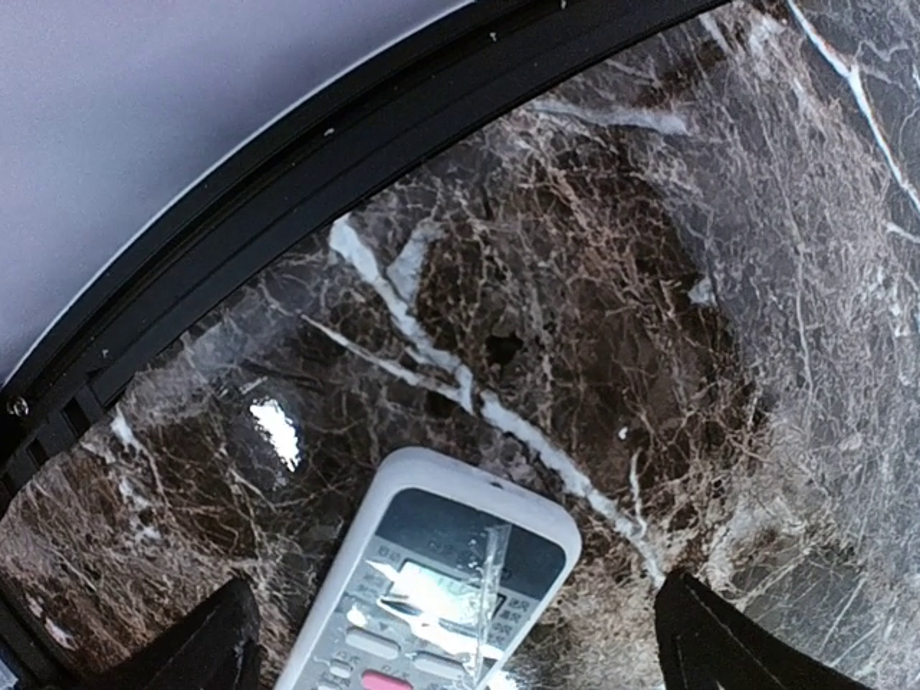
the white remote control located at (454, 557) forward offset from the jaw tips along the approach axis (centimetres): 1.6
